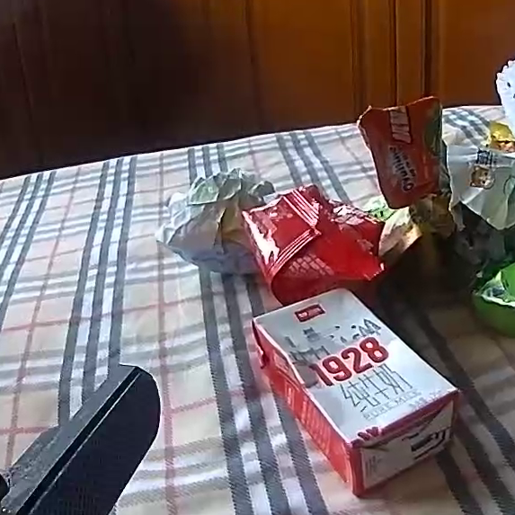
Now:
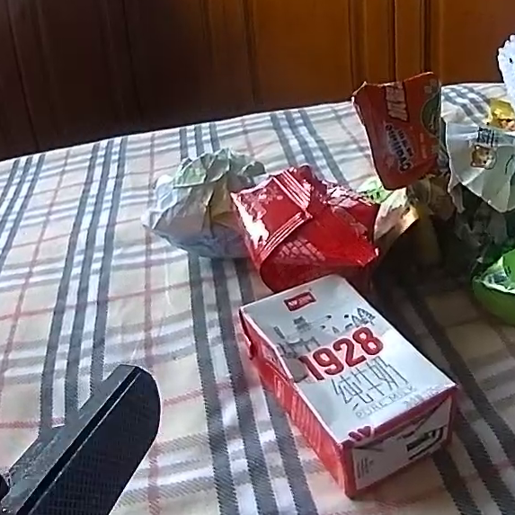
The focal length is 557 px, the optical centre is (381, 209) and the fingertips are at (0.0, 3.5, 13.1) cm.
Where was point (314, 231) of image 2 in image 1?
[322, 247]
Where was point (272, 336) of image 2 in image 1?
[284, 345]
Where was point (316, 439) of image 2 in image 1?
[325, 442]
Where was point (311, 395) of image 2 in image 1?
[321, 399]
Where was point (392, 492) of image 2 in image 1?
[398, 491]
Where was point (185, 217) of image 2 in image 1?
[198, 234]
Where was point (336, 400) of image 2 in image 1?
[345, 403]
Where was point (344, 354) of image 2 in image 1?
[352, 362]
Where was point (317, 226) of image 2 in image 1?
[326, 242]
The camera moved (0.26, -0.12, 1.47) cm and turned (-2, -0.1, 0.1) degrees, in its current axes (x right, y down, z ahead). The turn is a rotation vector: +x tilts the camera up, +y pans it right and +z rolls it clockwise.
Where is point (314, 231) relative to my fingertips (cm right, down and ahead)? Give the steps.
Match in image 1: (322, 247)
Lens distortion: small
With the camera's turn undone = (322, 247) rotated by (2, 0.1, -0.1) degrees = (323, 228)
Disparity in x = 323 - 314 = 9 px, too small to triangulate
Depth by eye ≈ 24.1 cm
Right of the camera = (x - centre x) * depth / focal length = (314 - 381) * 24.1 / 557 = -2.9 cm
Down from the camera = (y - centre y) * depth / focal length = (231 - 209) * 24.1 / 557 = 1.0 cm
From the fingertips = (right, down, depth) - fingertips = (-2.9, 1.0, 24.1) - (0.0, 3.5, 13.1) = (-2.9, -2.5, 11.0) cm
Would the fingertips close on that exact spot? no
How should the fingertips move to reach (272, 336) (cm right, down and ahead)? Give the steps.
Match in image 1: (284, 345)
Lens distortion: small
With the camera's turn undone = (284, 345) rotated by (2, 0.1, -0.1) degrees = (286, 325)
Disparity in x = 286 - 272 = 14 px
Pixels from centre = 286 - 381 = -95 px
Depth = (focal length * move right - pixels from centre * move ahead) / disparity = (557 * 0.26 - (-95) * 1.47) / 14 = (144.82 - (-139.65)) / 14 = 284.47 / 14 = 20.3 cm
Right of the camera ≈ -4.1 cm
Down from the camera ≈ 4.8 cm
From the fingertips = (right, down, depth) - fingertips = (-4.1, 4.8, 20.3) - (0.0, 3.5, 13.1) = (-4.1, 1.3, 7.2) cm
Would the fingertips close on that exact spot? no
